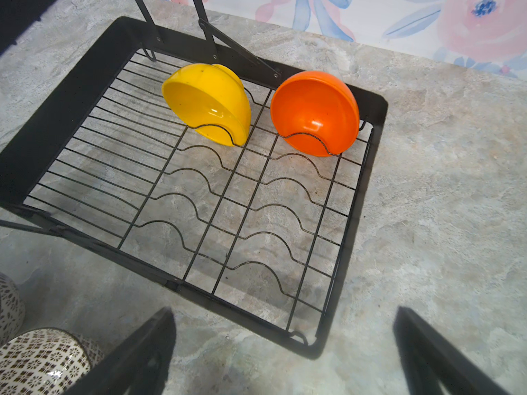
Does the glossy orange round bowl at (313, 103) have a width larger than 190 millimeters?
no
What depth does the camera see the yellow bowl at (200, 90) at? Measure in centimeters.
roughly 26.9 centimeters
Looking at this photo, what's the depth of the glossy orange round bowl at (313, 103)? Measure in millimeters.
roughly 287 millimeters
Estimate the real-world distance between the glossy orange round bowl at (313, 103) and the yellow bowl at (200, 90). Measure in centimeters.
roughly 13.4 centimeters
